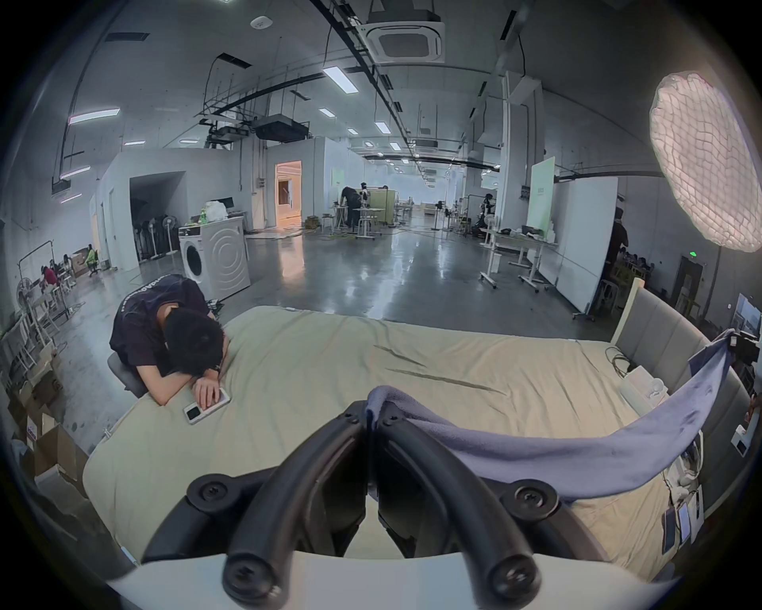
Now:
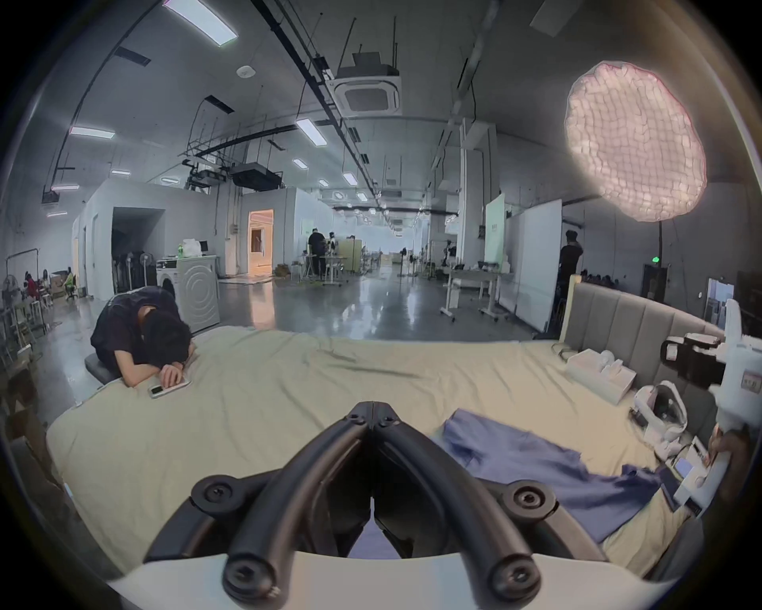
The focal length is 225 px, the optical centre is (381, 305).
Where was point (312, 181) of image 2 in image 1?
[341, 130]
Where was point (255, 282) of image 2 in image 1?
[284, 236]
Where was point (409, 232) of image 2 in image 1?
[442, 183]
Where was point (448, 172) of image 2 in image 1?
[489, 125]
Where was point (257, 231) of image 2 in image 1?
[284, 183]
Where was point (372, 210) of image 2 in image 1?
[404, 159]
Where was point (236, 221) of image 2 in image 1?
[262, 174]
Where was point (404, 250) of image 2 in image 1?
[439, 204]
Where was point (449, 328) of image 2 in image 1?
[489, 296]
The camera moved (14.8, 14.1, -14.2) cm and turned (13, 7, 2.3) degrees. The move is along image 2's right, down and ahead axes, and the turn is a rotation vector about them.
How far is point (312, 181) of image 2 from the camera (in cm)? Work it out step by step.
Match in image 1: (341, 130)
Lens distortion: too large to triangulate
Depth ≈ 680.2 cm
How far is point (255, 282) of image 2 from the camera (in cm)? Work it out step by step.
Match in image 1: (284, 236)
Lens distortion: too large to triangulate
Depth ≈ 553.9 cm
